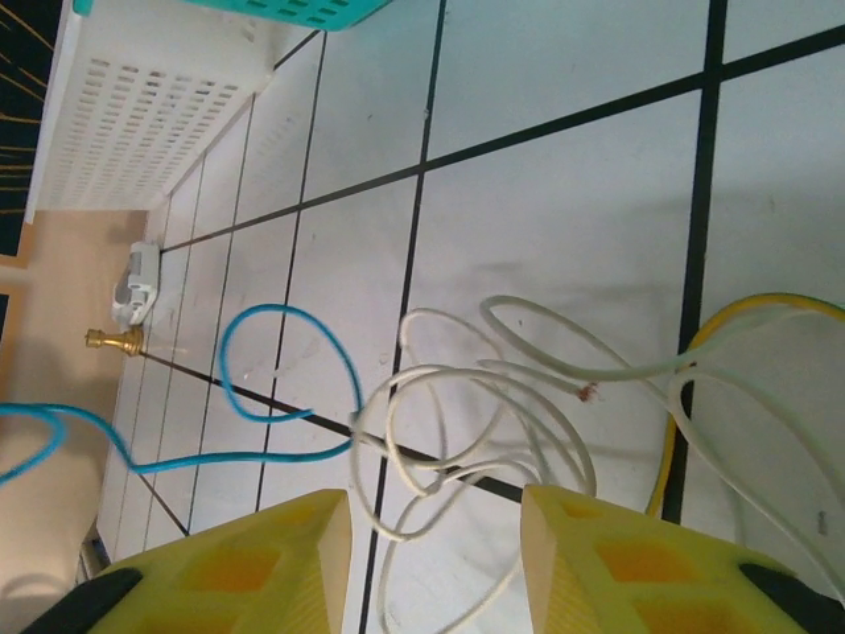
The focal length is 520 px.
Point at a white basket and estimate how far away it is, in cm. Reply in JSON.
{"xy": [151, 78], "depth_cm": 29.0}
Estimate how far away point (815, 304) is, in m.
0.090
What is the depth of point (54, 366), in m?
0.598
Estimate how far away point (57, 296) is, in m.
0.598
